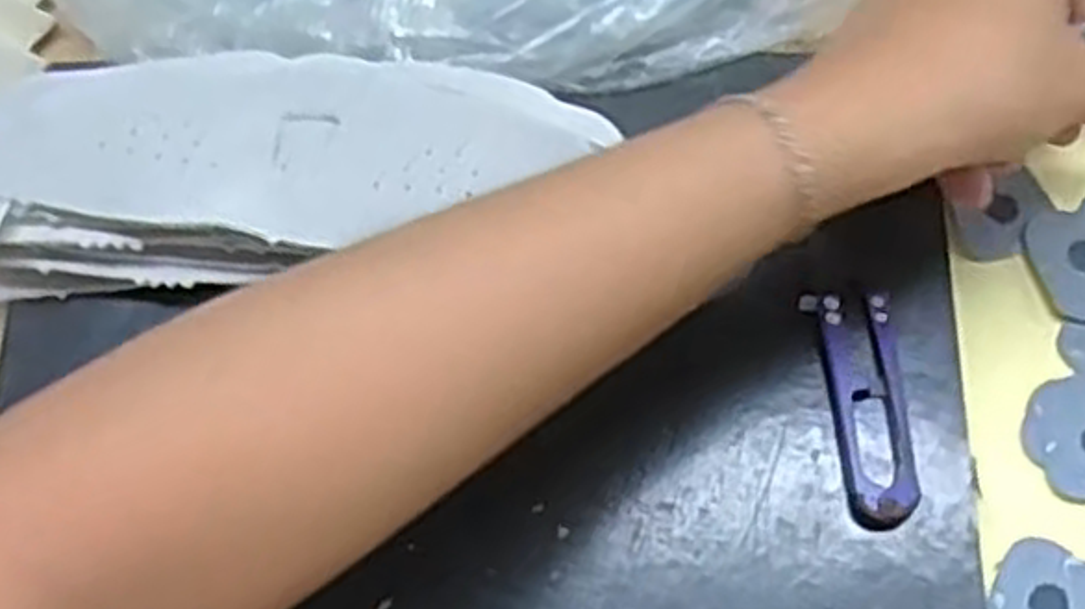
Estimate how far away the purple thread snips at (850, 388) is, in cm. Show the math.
Endpoints: (838, 292), (895, 529)
Actual size ≈ 7.2 cm
Size in the image = √((895 − 838)² + (529 − 292)²) = 244 px
Focal length ≈ 1240 px
Distance = focal length × actual size / size in the image = 1240 × 7.2 / 244 = 36.6 cm
